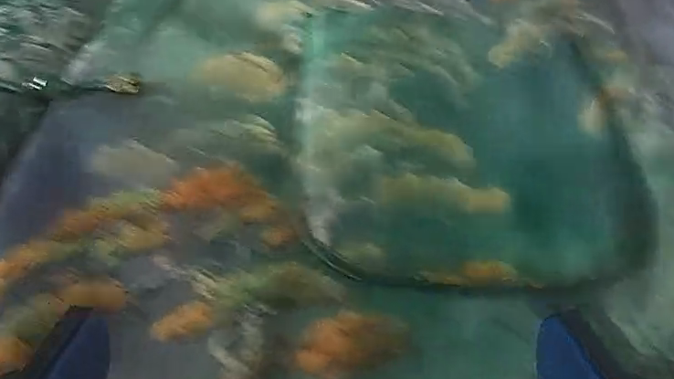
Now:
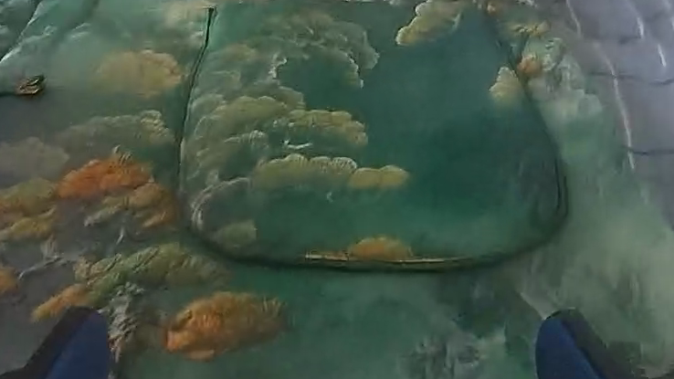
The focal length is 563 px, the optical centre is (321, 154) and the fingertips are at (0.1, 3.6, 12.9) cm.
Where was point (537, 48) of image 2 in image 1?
[622, 77]
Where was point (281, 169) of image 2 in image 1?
[401, 190]
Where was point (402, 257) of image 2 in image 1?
[510, 282]
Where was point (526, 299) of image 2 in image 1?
[618, 324]
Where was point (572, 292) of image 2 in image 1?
[655, 318]
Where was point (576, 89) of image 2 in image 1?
[657, 121]
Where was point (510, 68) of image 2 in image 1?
[596, 95]
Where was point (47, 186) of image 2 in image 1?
[155, 195]
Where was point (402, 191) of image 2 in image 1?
[508, 215]
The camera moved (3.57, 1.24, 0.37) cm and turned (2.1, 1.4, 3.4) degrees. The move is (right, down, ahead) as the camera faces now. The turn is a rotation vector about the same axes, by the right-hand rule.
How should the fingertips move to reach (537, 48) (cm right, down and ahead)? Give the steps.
Same point in image 1: (622, 77)
Lens distortion: too large to triangulate
Depth ≈ 24.3 cm
Right of the camera ≈ 10.0 cm
Down from the camera ≈ -4.9 cm
Offset = (right, down, depth) − fingertips = (10.0, -4.9, 24.3) − (0.1, 3.6, 12.9) = (9.9, -8.5, 11.4) cm
Between the fingers? no
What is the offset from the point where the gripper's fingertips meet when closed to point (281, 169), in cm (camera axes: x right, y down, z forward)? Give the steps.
Same point in image 1: (401, 190)
Lens distortion: small
With the camera's turn undone = (401, 190) rotated by (-2.1, -1.4, -3.4) degrees = (390, 206)
Shift in x = 390 − 281 = 109 px
Pixels from centre = 390 − 321 = 69 px
Depth = (focal length × move right − pixels from centre × move ahead) ÷ shift = (563 × 3.57 − 69 × 0.37) ÷ 109 = (2009.91 − 25.53) ÷ 109 = 1984.38 ÷ 109 = 18.2 cm
Right of the camera = (x − centre x) × depth ÷ focal length = (281 − 321) × 18.2 ÷ 563 = -1.3 cm
Down from the camera = (y − centre y) × depth ÷ focal length = (169 − 154) × 18.2 ÷ 563 = 0.5 cm
Offset = (right, down, depth) − fingertips = (-1.3, 0.5, 18.2) − (0.1, 3.6, 12.9) = (-1.4, -3.1, 5.3) cm
Between the fingers? no
